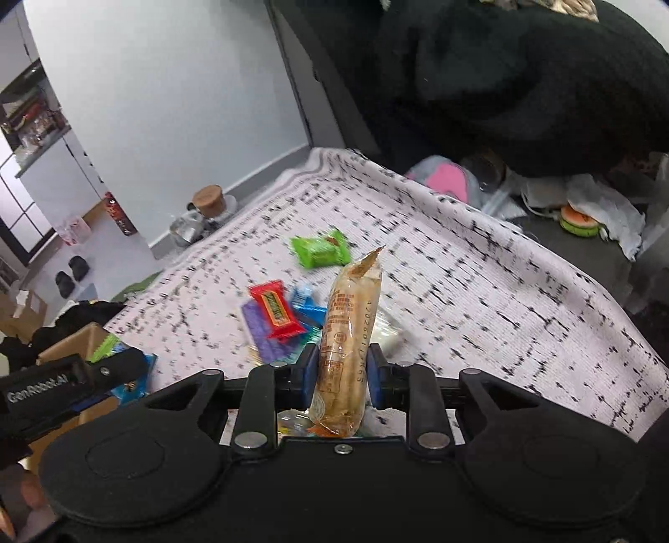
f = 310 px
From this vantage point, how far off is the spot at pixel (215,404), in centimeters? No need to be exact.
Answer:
8 centimeters
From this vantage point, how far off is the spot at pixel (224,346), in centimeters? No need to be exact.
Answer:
31 centimeters
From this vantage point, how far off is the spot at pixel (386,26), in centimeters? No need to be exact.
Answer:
30 centimeters
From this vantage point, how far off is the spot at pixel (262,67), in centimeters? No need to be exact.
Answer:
109 centimeters
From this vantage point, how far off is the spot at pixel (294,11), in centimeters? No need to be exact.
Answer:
27 centimeters
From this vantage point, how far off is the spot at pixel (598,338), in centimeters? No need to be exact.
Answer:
19 centimeters
